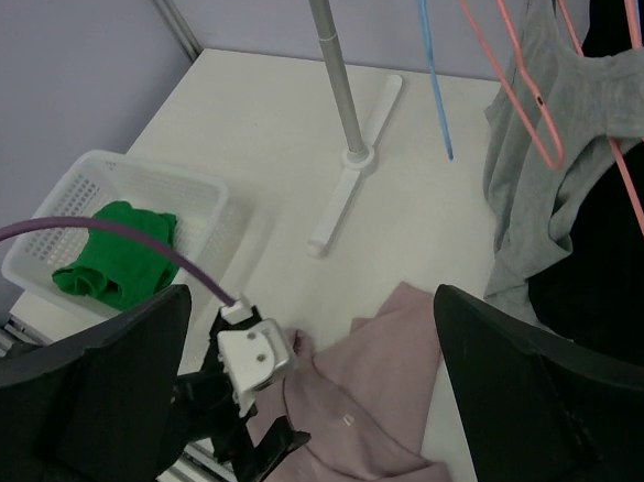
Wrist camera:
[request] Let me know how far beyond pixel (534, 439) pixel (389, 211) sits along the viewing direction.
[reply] 58.5 centimetres, approximately.
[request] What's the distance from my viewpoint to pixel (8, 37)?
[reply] It's about 69.8 centimetres away.
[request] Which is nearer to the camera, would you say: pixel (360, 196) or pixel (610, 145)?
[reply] It looks like pixel (610, 145) is nearer.
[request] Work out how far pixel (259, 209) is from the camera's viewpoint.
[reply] 73.8 centimetres, roughly.
